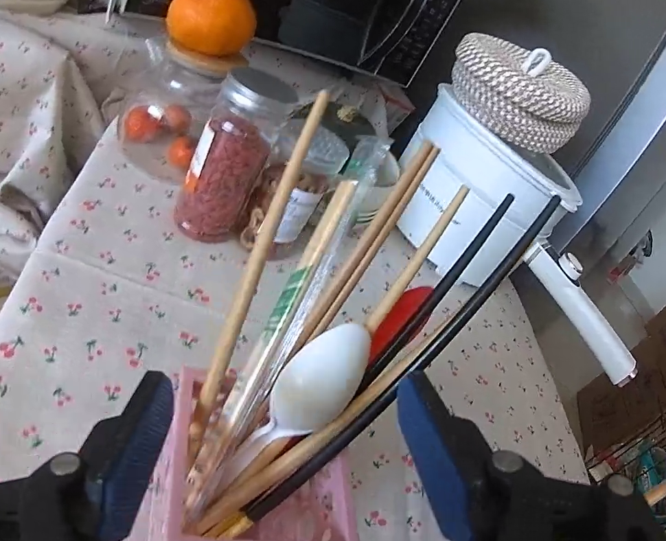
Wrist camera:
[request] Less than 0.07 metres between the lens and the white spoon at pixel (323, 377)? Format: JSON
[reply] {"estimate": false}
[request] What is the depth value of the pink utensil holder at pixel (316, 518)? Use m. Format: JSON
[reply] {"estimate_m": 0.164}
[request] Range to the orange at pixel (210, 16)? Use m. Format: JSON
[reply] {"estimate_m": 0.299}
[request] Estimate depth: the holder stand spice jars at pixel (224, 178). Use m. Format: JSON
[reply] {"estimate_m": 0.314}
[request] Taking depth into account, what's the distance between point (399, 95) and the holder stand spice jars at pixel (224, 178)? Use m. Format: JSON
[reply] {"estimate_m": 0.559}
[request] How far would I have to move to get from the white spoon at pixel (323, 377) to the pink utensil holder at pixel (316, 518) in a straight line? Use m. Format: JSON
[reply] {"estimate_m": 0.069}
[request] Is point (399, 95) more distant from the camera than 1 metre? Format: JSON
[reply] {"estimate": false}
